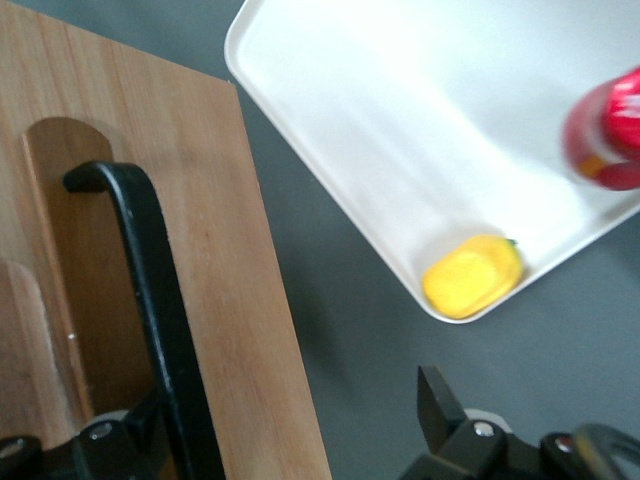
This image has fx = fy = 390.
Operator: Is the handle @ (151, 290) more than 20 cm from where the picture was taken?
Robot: no
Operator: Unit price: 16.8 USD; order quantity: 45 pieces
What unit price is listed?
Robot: The listed unit price is 16.8 USD.
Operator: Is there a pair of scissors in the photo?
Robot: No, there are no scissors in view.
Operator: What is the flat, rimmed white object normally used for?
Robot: Holding or carrying items
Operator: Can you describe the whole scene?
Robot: A white tray on a grey surface holds a yellow item and a blurry red container. To the left is a light wooden panel with a black handle in front of it. Black mechanical parts, likely from a gripper, show along the bottom edge.
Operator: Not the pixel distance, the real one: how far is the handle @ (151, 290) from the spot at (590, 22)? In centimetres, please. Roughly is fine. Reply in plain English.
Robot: They're about 33 cm apart.
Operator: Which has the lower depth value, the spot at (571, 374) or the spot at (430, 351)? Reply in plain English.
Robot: The spot at (571, 374) is the nearer one.
